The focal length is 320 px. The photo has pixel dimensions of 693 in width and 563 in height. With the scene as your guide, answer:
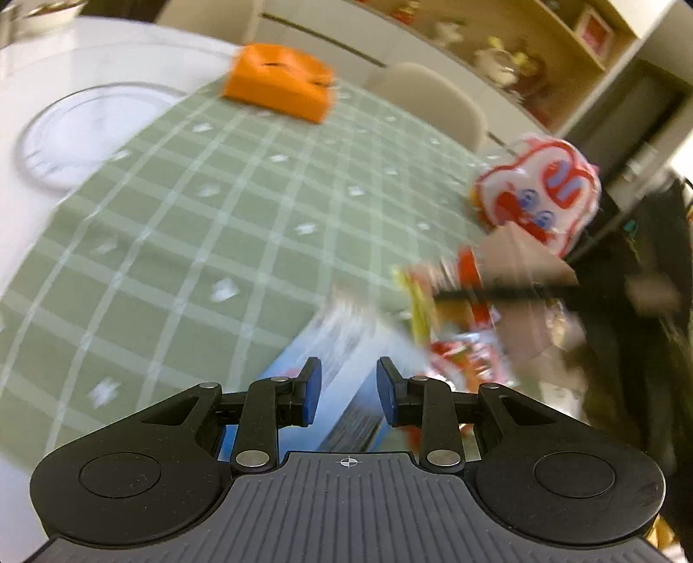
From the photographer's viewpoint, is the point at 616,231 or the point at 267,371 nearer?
the point at 267,371

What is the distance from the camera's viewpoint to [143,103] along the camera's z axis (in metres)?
0.292

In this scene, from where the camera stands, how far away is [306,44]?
1.029 metres

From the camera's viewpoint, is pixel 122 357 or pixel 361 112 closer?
pixel 122 357

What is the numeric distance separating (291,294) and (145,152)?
8.03 inches

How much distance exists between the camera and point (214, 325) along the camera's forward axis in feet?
0.663

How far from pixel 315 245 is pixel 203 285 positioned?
11.1 cm

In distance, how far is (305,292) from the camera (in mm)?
256

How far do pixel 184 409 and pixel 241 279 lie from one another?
16.1 centimetres

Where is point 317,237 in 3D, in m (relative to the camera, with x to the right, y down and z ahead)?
(-0.028, -0.046, 0.298)

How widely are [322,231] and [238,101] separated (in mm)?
252

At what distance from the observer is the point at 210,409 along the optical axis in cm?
7.8

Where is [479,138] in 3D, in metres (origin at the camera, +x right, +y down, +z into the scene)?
(0.396, -0.445, 0.843)

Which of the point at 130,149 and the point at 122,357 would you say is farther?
the point at 130,149

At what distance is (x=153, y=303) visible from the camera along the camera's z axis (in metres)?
0.187

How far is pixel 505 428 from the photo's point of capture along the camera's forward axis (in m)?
0.068

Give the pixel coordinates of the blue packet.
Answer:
(342, 347)

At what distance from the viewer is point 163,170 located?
0.250 m
